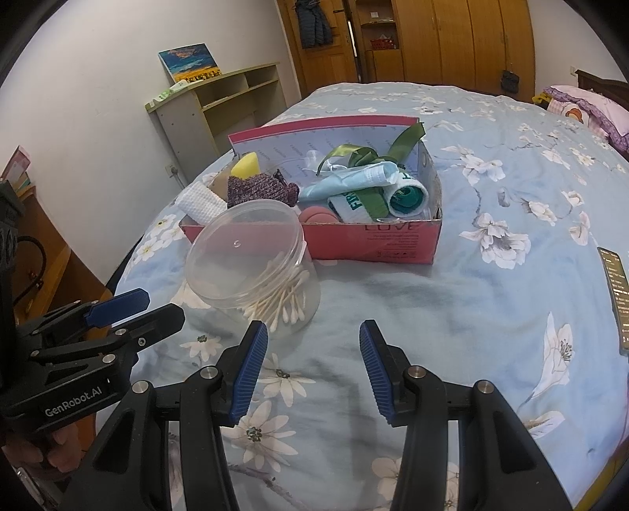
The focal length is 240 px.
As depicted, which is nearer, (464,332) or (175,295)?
(464,332)

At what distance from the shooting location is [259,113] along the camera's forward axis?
194.5 centimetres

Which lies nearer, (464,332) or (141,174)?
(464,332)

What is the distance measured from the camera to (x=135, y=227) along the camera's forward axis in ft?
3.712

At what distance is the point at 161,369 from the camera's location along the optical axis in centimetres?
18.6

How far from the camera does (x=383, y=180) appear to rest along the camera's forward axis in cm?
19.9

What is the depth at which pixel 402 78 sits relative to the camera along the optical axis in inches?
78.12

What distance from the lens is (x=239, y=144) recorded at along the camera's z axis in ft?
1.071

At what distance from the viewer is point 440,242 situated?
0.713ft

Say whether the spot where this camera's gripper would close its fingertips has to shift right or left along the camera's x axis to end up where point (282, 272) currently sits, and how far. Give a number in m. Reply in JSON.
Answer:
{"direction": "left", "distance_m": 0.021}

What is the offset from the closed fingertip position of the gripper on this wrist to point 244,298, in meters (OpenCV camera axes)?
(-0.042, -0.017, 0.008)

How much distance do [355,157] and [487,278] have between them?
187mm

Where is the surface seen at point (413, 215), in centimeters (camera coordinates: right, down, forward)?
(10.8, -5.3, 24.6)

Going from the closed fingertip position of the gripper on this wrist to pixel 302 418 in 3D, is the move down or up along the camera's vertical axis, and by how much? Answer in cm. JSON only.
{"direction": "down", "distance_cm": 7.2}

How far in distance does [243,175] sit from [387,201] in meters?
0.172

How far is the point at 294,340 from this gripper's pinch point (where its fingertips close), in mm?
66

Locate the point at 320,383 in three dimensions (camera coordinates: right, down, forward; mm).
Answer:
(4, 86, 160)

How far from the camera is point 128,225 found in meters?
1.085

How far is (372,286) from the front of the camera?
204mm

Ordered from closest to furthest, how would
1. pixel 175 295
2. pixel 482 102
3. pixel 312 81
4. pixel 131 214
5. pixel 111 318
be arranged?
pixel 111 318, pixel 175 295, pixel 482 102, pixel 131 214, pixel 312 81

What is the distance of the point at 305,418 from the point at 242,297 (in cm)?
9.6

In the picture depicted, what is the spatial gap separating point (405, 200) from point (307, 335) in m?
0.163

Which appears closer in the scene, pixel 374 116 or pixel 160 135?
pixel 374 116

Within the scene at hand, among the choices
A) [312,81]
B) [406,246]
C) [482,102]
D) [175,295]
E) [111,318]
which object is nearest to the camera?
[111,318]

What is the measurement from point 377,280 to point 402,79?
290.9 cm

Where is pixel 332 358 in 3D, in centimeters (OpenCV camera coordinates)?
(1.3, 7.0, 17.0)

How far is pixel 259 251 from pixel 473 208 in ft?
0.782
